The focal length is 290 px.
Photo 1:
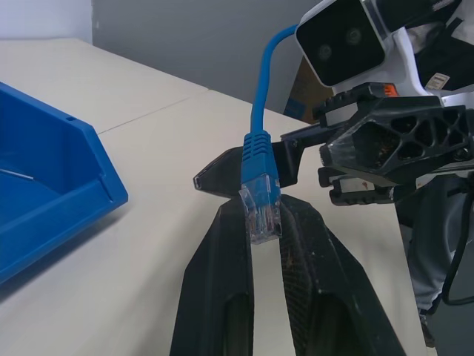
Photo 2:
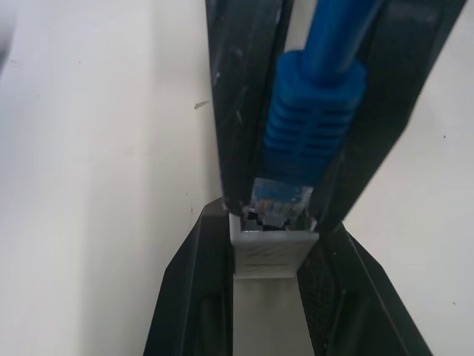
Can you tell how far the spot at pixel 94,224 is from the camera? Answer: It's roughly 107 mm from the lens.
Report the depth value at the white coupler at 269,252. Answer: 71 mm.
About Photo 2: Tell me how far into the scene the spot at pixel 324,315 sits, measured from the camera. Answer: Roughly 64 mm.
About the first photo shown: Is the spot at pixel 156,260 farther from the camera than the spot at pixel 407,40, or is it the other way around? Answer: Farther: the spot at pixel 156,260
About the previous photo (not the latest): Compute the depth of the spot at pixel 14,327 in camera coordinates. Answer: Estimated at 161 mm.
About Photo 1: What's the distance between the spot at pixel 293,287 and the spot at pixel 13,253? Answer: About 156 mm apart.
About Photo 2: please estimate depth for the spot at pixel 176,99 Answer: 126 mm or so.
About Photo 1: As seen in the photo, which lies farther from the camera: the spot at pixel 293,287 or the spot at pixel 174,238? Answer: The spot at pixel 174,238.
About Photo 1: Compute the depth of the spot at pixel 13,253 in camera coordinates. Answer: Maybe 153 mm.
